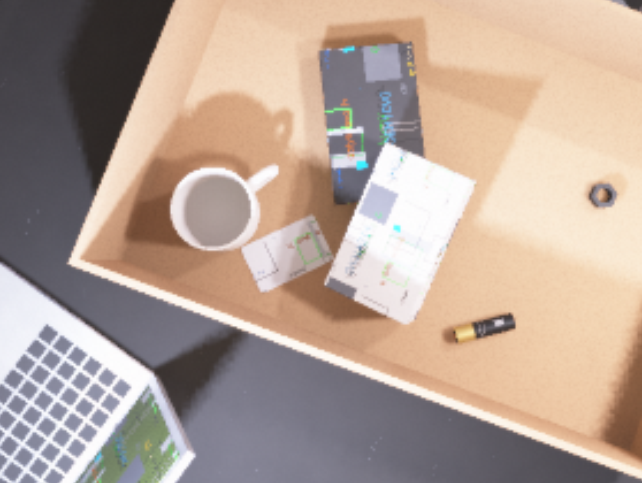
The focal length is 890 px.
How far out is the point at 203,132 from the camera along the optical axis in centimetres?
96.7

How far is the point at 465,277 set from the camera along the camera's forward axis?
0.96 m

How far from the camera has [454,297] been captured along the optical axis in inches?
37.88

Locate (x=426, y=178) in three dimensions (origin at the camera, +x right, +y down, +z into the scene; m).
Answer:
(0.106, -0.063, 0.877)

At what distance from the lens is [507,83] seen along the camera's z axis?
96.8 centimetres

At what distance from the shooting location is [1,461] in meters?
0.95

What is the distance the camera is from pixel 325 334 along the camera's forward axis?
0.96 metres

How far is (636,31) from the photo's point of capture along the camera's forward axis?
0.83 m

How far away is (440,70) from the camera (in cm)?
96.9

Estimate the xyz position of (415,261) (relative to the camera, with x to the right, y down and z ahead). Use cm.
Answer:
(9.5, 1.9, 88.3)

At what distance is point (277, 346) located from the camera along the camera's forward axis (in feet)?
3.16
